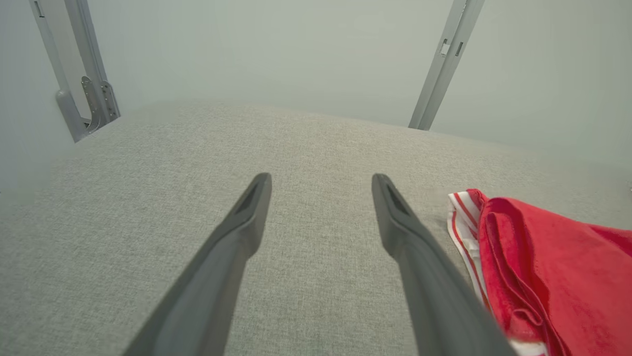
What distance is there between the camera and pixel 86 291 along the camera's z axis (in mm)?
160

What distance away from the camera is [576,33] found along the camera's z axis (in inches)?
21.71

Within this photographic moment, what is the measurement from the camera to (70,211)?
20.5 cm

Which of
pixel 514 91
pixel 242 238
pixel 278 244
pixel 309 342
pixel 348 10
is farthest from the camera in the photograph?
pixel 514 91

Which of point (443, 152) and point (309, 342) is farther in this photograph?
point (443, 152)

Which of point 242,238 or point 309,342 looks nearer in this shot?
point 242,238

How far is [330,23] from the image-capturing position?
0.587 meters

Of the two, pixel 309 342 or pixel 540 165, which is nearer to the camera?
pixel 309 342

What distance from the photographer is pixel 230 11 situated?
57.4cm

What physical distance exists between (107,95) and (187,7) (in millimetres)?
393

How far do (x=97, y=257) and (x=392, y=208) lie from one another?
0.699ft

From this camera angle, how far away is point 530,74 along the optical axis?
633 millimetres

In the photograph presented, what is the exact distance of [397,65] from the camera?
647 millimetres

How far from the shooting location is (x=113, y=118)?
0.751 meters

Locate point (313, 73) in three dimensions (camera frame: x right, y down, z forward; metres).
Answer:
(-0.007, -0.284, 0.665)

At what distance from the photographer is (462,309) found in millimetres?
64

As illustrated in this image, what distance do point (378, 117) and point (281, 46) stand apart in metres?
0.337

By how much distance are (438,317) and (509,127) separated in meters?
0.885

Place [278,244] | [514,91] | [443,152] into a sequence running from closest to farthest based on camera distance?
[278,244] < [443,152] < [514,91]

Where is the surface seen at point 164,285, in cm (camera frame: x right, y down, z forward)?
(-10.5, 7.4, 17.2)

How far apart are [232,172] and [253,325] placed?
0.153 metres

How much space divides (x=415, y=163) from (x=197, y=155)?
273 mm

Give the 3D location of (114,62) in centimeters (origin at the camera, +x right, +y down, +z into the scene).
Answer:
(-56.5, -32.3, 66.0)
